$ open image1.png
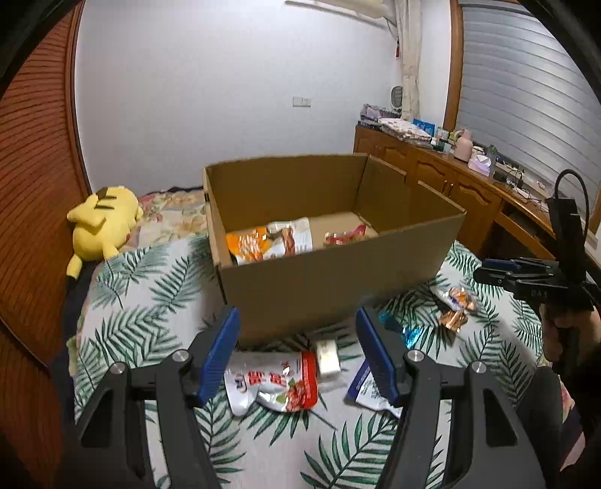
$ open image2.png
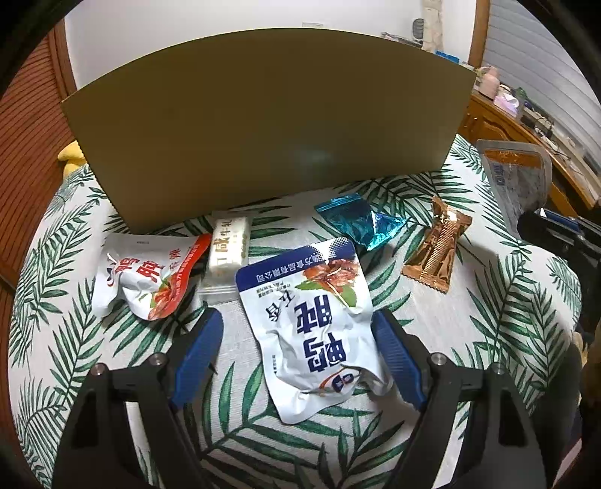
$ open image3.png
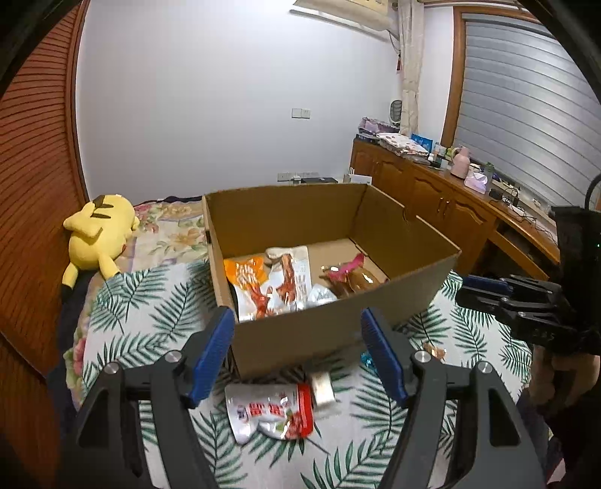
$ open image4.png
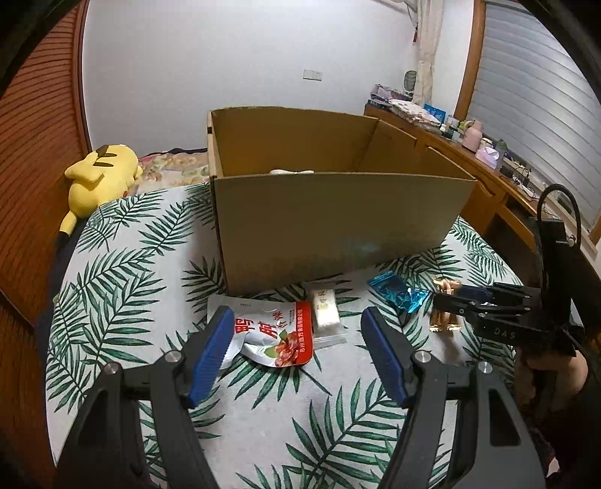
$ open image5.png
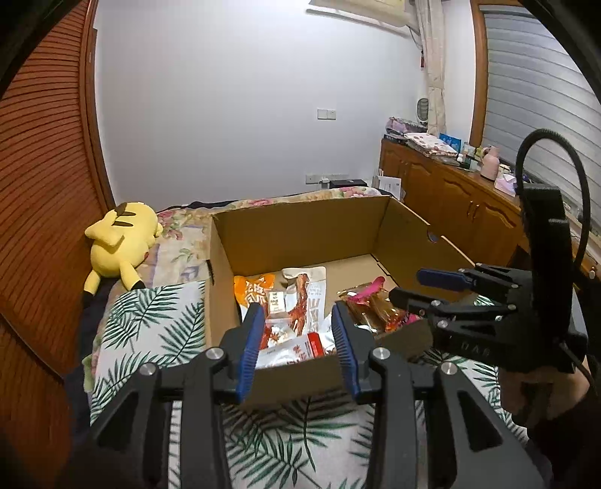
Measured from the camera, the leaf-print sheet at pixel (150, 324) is 29.2 cm away.
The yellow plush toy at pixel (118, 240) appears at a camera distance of 63.6 cm.
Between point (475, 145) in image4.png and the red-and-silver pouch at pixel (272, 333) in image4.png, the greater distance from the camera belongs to point (475, 145) in image4.png.
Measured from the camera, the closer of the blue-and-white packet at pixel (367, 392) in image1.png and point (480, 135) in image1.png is the blue-and-white packet at pixel (367, 392) in image1.png.
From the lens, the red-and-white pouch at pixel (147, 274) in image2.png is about 11.7 cm away.
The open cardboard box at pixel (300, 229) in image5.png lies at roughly 36.7 cm from the camera.
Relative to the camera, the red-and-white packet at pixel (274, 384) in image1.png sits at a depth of 18.1 cm.
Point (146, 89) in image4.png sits 114.5 cm from the camera.
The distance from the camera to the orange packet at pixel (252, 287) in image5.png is 34.1 cm.
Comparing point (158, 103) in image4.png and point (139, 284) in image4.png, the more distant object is point (158, 103) in image4.png.
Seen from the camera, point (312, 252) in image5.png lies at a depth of 39.9 cm.
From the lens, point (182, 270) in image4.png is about 22.2 cm away.
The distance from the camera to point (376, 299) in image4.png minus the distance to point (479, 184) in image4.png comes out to -81.3 cm.
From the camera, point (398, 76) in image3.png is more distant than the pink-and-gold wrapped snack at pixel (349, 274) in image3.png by 140.0 cm.
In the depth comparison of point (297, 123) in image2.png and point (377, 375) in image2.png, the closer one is point (377, 375) in image2.png.
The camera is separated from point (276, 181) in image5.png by 199.1 cm.
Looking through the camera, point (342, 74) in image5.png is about 152.8 cm away.
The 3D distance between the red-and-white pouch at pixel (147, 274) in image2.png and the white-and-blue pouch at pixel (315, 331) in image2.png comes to 10.4 cm.
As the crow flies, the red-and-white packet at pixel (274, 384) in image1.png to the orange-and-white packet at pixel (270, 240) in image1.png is 22.0 cm.
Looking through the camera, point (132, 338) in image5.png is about 26.5 cm away.
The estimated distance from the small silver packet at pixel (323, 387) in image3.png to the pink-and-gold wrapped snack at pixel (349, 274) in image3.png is 16.9 cm.
